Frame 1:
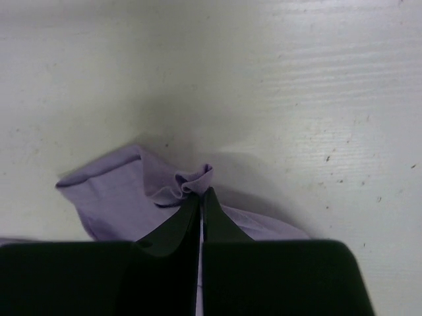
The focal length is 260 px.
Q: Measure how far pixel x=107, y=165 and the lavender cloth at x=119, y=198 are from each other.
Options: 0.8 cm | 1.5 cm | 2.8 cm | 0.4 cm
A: 2.8 cm
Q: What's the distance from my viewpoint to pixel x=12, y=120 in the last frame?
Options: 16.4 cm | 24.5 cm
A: 16.4 cm
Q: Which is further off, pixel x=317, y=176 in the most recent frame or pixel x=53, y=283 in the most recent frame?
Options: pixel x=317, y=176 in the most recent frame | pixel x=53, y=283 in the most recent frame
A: pixel x=317, y=176 in the most recent frame
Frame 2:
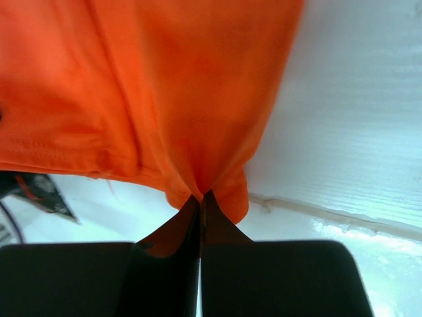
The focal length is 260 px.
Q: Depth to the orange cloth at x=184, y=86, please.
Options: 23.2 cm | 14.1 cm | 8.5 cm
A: 14.1 cm
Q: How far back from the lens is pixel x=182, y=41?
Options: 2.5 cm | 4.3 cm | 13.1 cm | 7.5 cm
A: 13.1 cm
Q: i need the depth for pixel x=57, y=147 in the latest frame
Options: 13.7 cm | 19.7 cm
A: 19.7 cm
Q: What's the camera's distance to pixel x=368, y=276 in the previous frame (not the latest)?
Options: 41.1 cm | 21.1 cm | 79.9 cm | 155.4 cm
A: 21.1 cm
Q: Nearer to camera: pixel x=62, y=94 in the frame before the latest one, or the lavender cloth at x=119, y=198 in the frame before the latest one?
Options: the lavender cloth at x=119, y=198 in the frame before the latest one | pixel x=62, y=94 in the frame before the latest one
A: pixel x=62, y=94 in the frame before the latest one
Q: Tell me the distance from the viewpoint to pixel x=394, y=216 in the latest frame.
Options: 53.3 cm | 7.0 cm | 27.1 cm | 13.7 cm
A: 13.7 cm
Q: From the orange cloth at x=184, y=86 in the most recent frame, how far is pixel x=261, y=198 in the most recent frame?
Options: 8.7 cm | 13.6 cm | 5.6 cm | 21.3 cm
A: 8.7 cm
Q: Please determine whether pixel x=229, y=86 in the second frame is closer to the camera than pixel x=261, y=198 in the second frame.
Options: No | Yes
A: Yes
